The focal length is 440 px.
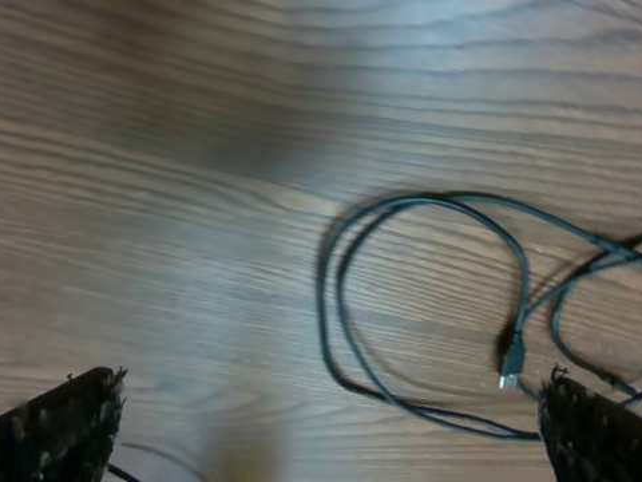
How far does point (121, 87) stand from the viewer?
0.207 m

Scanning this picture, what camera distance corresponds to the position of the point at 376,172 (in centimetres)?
23.2

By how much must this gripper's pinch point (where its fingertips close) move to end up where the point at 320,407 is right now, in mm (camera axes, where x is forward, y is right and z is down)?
(228, -3, 90)

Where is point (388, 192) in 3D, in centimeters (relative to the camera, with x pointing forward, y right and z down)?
(23.8, 3.7, -2.7)

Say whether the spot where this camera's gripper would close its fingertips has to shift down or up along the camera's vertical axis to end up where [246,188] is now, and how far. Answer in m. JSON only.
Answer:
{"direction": "up", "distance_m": 0.062}

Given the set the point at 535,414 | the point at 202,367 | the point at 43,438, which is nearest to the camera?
the point at 43,438

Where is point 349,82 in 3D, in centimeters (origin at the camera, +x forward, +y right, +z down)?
(20.9, 1.4, -7.6)

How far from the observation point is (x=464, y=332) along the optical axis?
291 millimetres

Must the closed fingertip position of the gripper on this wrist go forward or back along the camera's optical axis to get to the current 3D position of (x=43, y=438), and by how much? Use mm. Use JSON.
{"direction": "back", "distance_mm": 22}

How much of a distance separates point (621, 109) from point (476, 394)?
0.706ft

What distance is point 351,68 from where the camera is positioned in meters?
0.206

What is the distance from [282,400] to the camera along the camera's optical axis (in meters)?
0.318

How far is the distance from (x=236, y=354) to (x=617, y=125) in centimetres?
26.4

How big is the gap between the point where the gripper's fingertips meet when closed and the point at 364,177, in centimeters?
15.6

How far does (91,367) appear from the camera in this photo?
0.295 metres

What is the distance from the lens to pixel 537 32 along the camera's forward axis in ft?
0.656

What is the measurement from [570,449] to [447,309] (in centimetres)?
20.1

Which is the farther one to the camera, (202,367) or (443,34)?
(202,367)

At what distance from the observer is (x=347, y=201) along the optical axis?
240 mm

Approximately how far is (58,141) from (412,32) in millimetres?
180

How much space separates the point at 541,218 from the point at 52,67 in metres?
0.264

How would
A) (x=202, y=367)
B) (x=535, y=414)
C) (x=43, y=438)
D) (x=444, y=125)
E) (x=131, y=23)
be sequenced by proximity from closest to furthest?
(x=43, y=438)
(x=131, y=23)
(x=444, y=125)
(x=202, y=367)
(x=535, y=414)

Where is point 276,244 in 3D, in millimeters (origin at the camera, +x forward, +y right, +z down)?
(252, -25, 2)

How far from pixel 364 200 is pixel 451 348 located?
0.131 meters

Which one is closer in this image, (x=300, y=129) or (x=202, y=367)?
(x=300, y=129)

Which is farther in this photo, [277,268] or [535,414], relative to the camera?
[535,414]

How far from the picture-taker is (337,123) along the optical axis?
0.718 ft
